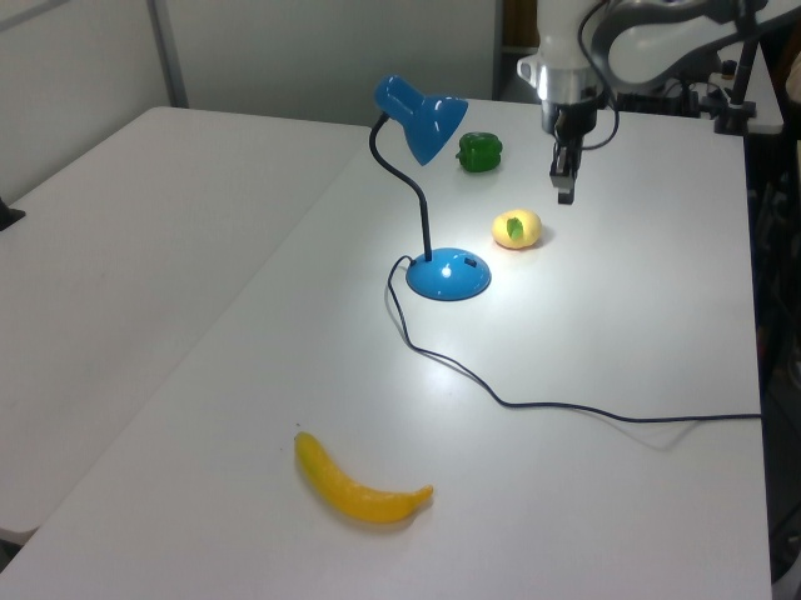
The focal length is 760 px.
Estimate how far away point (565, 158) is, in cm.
104.9
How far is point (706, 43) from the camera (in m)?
0.83
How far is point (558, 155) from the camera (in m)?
1.05
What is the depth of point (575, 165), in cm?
108.0
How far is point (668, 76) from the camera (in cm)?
86.4
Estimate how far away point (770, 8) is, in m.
0.80
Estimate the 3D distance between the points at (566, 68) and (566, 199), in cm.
21.9
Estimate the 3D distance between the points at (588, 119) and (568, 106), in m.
0.04
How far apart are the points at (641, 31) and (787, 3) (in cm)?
14.6
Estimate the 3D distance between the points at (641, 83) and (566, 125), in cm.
16.6
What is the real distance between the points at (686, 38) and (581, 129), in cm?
21.7
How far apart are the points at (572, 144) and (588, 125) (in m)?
0.03
